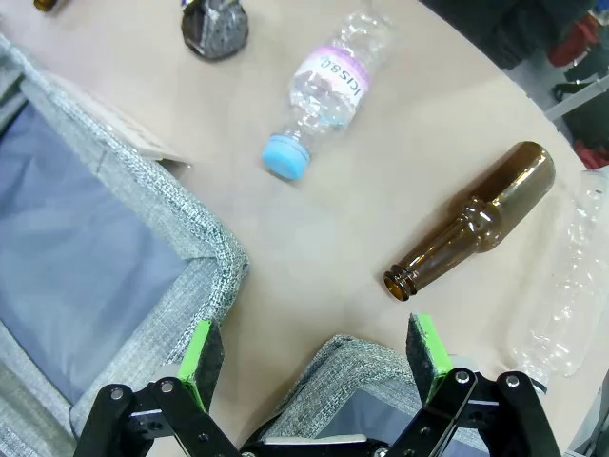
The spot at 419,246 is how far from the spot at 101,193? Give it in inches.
9.6 in
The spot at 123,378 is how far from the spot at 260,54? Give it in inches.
11.1 in
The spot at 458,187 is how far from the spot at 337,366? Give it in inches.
7.5 in
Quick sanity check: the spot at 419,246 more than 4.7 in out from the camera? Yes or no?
yes
